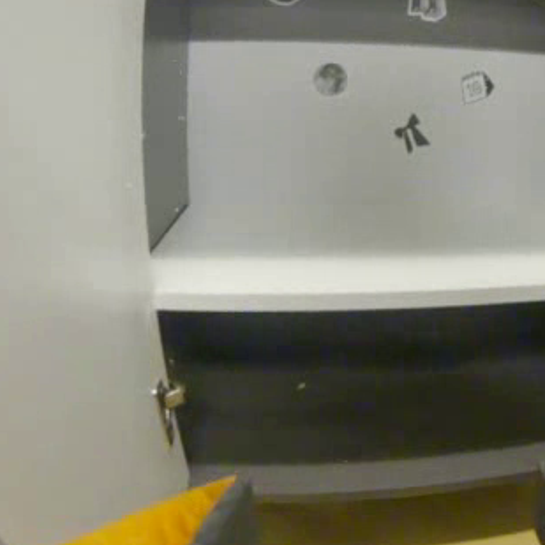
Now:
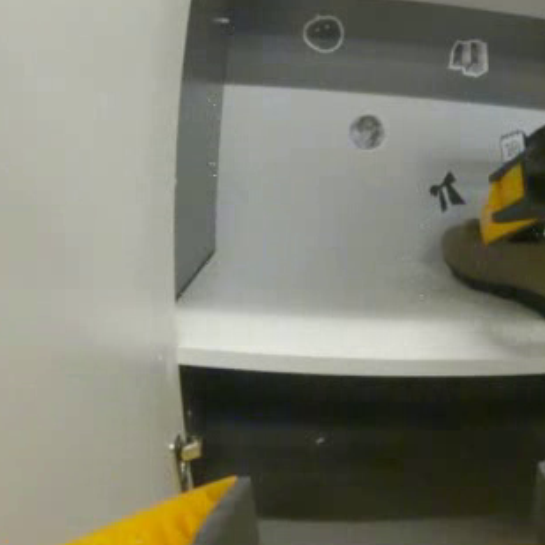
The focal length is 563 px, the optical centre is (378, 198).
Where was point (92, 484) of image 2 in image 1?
[82, 421]
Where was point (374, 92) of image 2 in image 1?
[336, 41]
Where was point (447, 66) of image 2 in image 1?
[405, 12]
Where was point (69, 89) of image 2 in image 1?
[39, 51]
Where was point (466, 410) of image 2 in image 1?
[442, 348]
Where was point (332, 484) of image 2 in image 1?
[315, 424]
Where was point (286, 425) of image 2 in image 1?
[269, 371]
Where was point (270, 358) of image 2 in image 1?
[244, 299]
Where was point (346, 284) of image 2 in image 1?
[316, 229]
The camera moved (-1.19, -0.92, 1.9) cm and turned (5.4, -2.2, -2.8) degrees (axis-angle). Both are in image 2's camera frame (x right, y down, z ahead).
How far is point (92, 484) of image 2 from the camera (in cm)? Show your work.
Same point in image 1: (82, 421)
Lens distortion: too large to triangulate
Depth ≈ 19.2 cm
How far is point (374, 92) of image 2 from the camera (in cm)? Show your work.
Same point in image 1: (336, 41)
Lens distortion: too large to triangulate
Depth ≈ 56.5 cm
